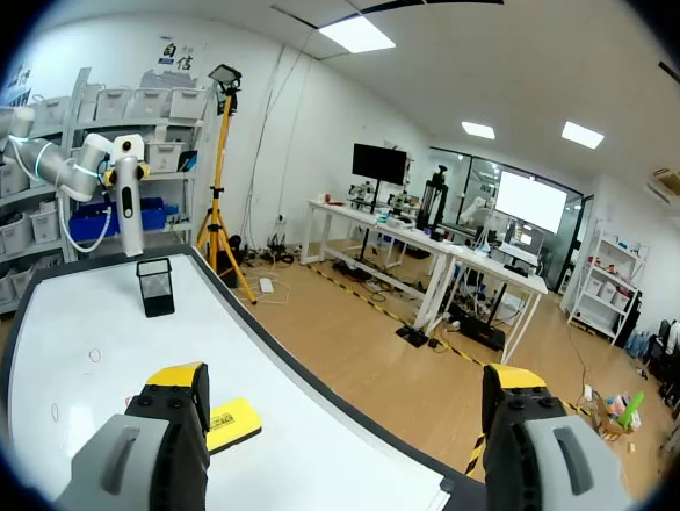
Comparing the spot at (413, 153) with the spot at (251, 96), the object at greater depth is the spot at (413, 153).
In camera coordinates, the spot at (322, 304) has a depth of 2.08 m.
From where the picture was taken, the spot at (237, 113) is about 2.09 m away.
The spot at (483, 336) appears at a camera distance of 1.84 m.
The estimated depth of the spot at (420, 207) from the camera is 3.90 m.
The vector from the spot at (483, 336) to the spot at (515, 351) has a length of 0.42 m.
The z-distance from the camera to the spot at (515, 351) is 1.73 m.
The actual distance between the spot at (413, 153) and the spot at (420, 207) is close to 1.76 m.
